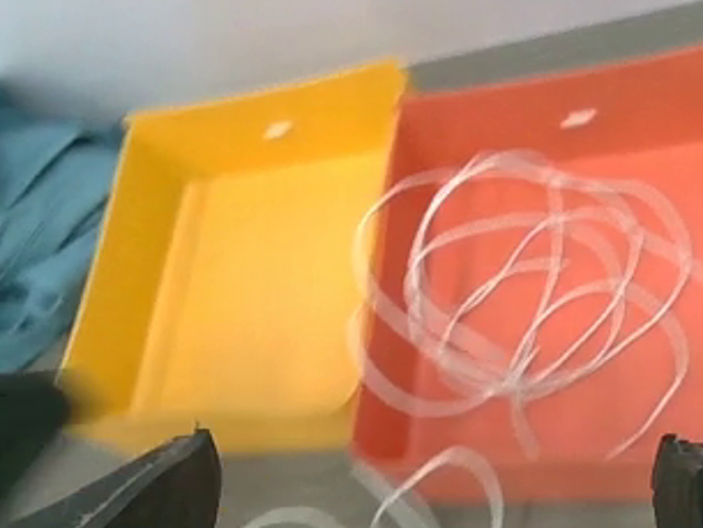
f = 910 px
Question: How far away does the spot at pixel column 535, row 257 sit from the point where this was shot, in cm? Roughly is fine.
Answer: Approximately 47 cm

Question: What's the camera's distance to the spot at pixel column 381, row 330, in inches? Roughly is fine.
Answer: Approximately 17 in

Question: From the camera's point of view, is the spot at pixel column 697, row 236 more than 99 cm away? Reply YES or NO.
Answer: NO

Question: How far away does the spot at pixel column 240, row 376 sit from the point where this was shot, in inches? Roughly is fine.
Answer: Approximately 20 in

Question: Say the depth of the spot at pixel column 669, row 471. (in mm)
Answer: Approximately 140 mm

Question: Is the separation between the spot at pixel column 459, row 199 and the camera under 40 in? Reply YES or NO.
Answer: YES

